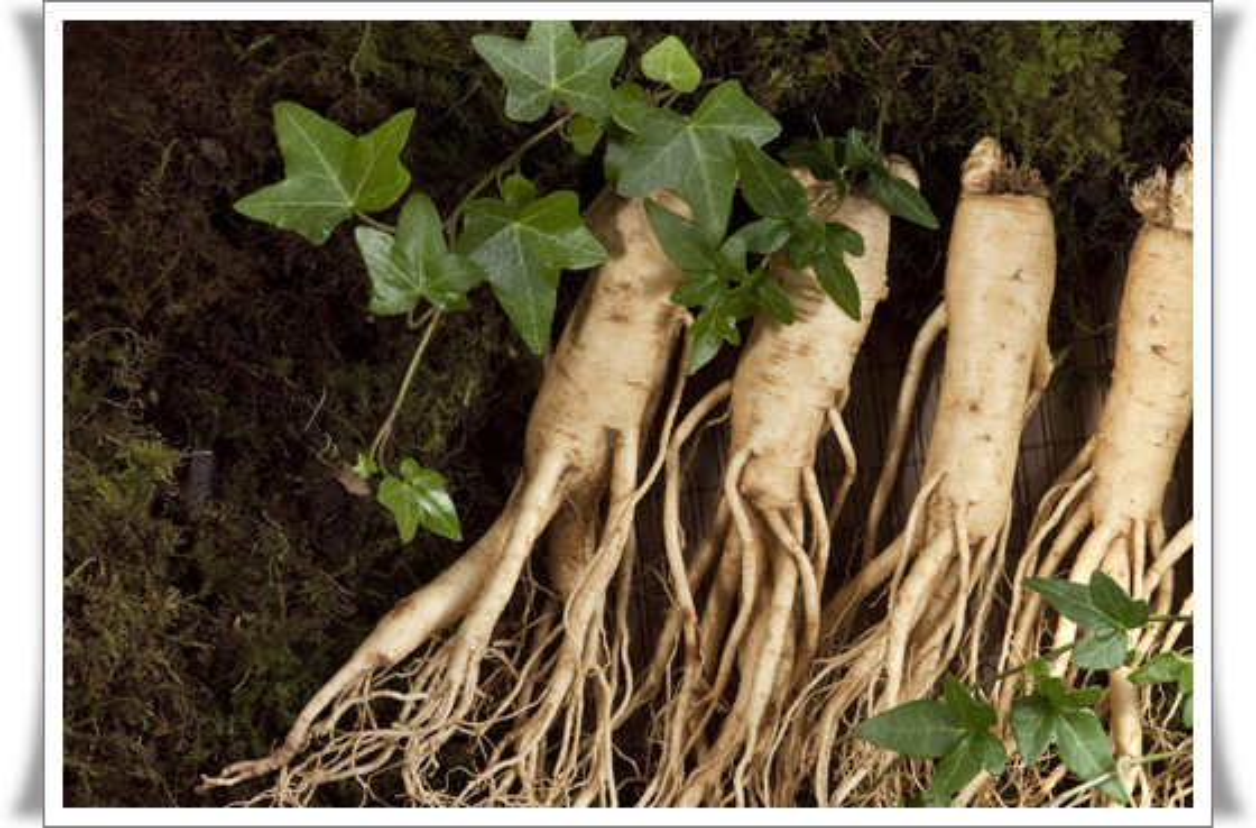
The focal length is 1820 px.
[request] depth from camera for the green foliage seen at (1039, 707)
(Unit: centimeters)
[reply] 59.8 cm
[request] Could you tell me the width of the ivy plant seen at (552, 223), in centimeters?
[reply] 20.2 cm
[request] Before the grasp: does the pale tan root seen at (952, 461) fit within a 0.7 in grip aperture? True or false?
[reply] false
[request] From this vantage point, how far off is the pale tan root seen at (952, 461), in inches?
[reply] 25.3 in
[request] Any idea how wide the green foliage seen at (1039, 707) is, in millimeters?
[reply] 106 mm
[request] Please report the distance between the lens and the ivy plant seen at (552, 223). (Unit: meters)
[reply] 0.578 m
